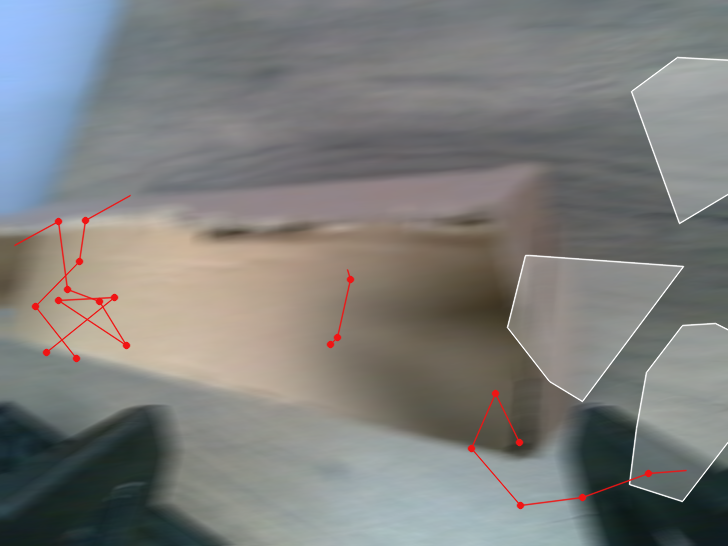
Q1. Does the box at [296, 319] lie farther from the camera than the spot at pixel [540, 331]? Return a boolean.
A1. True

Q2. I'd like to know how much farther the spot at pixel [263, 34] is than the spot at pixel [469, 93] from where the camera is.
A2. 13.3 cm

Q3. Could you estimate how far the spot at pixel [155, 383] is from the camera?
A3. 42.1 cm

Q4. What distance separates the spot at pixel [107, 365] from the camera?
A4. 46.0 cm

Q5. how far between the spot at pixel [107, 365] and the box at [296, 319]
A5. 40.9 cm

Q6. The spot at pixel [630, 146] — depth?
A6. 27.9 cm

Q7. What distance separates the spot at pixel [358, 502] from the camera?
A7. 30.4 cm

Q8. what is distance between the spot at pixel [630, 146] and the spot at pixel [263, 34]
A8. 38.3 cm

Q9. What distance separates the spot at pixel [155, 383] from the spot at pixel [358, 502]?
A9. 23.4 cm

